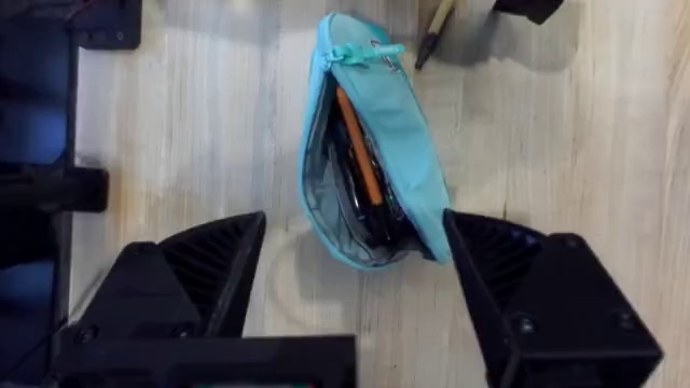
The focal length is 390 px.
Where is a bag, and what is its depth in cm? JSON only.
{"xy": [356, 64], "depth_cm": 30.4}
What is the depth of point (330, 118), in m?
0.343
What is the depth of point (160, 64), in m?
0.413
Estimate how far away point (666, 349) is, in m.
0.358
